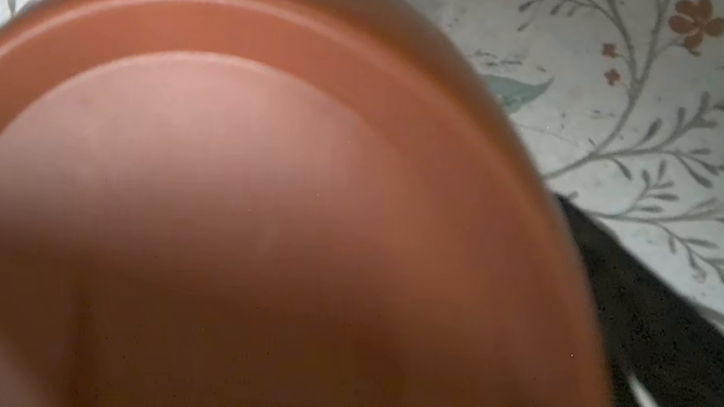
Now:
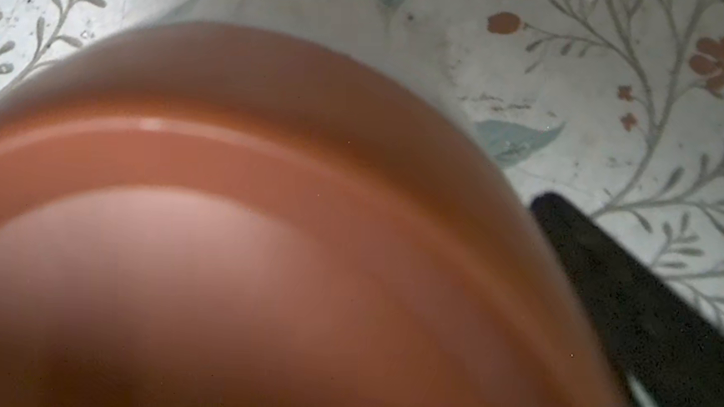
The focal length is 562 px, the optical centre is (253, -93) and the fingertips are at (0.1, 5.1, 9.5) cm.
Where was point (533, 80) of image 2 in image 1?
[524, 38]
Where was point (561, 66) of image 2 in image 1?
[551, 25]
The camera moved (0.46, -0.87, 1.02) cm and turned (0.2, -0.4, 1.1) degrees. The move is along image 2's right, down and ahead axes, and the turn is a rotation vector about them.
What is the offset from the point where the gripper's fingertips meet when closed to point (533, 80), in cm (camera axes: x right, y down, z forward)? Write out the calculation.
Same point in image 1: (524, 38)
Lens distortion: small
Without the rotation = (524, 38) rotated by (-0.2, 0.4, -1.1) degrees = (532, 35)
Parallax in y = 35 − 80 = -45 px
Pixels from centre = 35 − (-93) = 128 px
Depth = (focal length × move down − pixels from centre × move ahead) / parallax = (562 × (-0.87) − 128 × 1.02) / (-45) = (-488.94 − 130.56) / (-45) = -619.5 / (-45) = 13.8 cm
Right of the camera ≈ 6.9 cm
Down from the camera ≈ 4.0 cm
Offset = (right, down, depth) − fingertips = (6.9, 4.0, 13.8) − (0.1, 5.1, 9.5) = (6.8, -1.1, 4.3) cm
If I closed now, would that point be between the fingertips? no
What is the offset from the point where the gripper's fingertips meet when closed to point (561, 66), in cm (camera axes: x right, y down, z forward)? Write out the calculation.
Same point in image 1: (551, 25)
Lens distortion: small
Without the rotation = (551, 25) rotated by (-0.2, 0.4, -1.1) degrees = (559, 22)
Parallax in y = 22 − 66 = -44 px
Pixels from centre = 22 − (-93) = 115 px
Depth = (focal length × move down − pixels from centre × move ahead) / parallax = (562 × (-0.87) − 115 × 1.02) / (-44) = (-488.94 − 117.3) / (-44) = -606.24 / (-44) = 13.8 cm
Right of the camera ≈ 7.6 cm
Down from the camera ≈ 3.7 cm
Offset = (right, down, depth) − fingertips = (7.6, 3.7, 13.8) − (0.1, 5.1, 9.5) = (7.5, -1.4, 4.3) cm
If I closed now, would that point be between the fingertips? no
